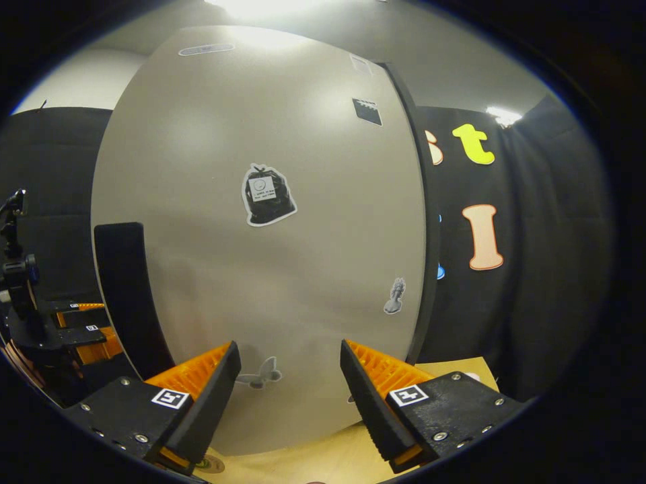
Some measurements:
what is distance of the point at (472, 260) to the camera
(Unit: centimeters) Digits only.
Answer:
79.2
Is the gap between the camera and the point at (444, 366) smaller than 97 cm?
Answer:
Yep.
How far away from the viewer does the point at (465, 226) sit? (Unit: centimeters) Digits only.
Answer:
82.6
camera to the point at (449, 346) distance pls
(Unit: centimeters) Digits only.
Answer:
74.7
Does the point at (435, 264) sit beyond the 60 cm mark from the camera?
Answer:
Nope.
